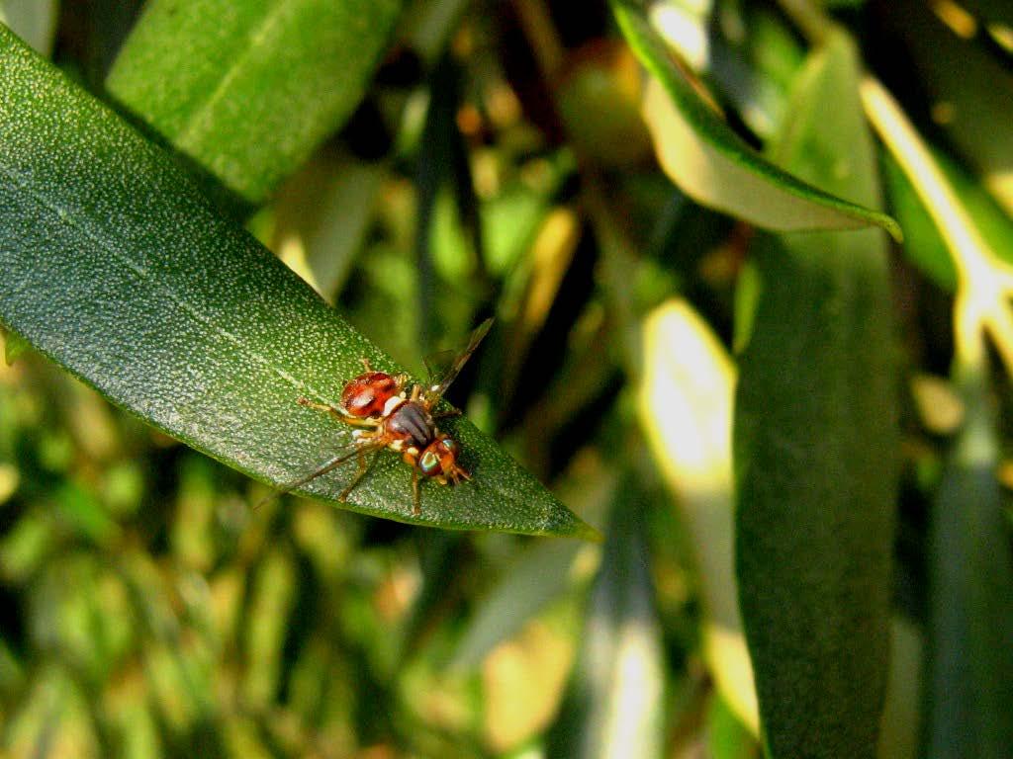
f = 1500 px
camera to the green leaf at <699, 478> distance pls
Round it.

10 centimeters

